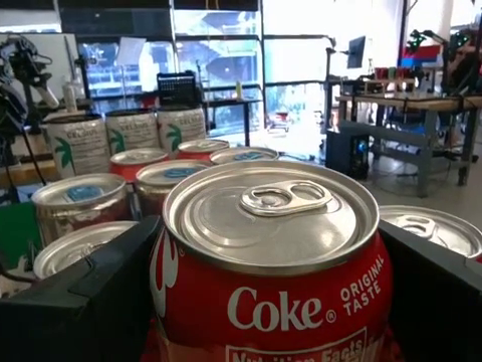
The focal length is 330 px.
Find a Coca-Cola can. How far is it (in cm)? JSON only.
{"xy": [436, 225], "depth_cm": 15.2}
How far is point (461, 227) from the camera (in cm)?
14.8
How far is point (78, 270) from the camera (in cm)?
6.8
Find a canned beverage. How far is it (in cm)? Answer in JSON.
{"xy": [133, 127], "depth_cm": 35.8}
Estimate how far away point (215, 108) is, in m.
4.186
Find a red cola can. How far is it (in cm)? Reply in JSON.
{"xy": [195, 150], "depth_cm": 32.8}
